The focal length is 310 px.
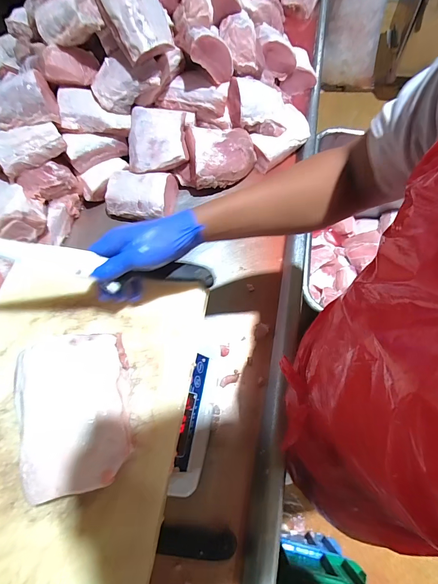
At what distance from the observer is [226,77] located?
697mm

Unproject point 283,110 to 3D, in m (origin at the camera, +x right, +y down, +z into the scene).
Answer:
(0.166, -0.463, 0.743)

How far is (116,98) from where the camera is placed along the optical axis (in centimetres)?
68.4

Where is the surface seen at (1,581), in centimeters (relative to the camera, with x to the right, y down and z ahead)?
(-21.8, 29.1, 34.2)

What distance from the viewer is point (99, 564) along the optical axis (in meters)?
0.333

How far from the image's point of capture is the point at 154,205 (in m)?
0.687

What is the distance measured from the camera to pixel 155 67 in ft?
2.259

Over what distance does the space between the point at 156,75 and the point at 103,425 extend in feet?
2.321

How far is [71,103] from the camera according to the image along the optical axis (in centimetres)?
69.9

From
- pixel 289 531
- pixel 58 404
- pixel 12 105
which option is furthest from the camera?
pixel 289 531

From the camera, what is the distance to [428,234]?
187 millimetres

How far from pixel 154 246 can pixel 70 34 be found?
0.636 metres

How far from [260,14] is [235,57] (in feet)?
0.862

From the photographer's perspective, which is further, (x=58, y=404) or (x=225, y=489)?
(x=225, y=489)

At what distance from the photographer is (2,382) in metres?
0.425

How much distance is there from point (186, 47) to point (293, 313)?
0.643 m

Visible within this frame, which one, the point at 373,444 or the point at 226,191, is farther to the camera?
the point at 226,191

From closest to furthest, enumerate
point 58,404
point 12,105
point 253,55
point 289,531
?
point 58,404 < point 12,105 < point 253,55 < point 289,531

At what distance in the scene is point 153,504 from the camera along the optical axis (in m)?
0.356

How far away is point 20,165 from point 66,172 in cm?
8.6

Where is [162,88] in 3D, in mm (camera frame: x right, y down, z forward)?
(-137, -504, 735)

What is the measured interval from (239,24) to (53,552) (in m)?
1.023

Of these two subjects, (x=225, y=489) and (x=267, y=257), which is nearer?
(x=225, y=489)
